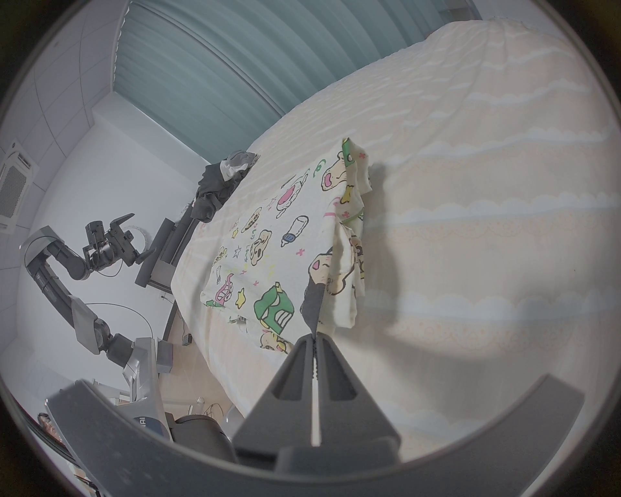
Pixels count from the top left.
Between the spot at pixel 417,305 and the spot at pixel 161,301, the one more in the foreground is the spot at pixel 417,305.
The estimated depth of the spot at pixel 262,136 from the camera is 47 inches.
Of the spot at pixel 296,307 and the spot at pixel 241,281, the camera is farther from the spot at pixel 241,281.
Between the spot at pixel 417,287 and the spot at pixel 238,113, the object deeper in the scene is the spot at pixel 238,113.
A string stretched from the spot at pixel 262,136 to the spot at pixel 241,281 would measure 57 inches.
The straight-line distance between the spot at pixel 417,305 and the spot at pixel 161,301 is 125 inches.
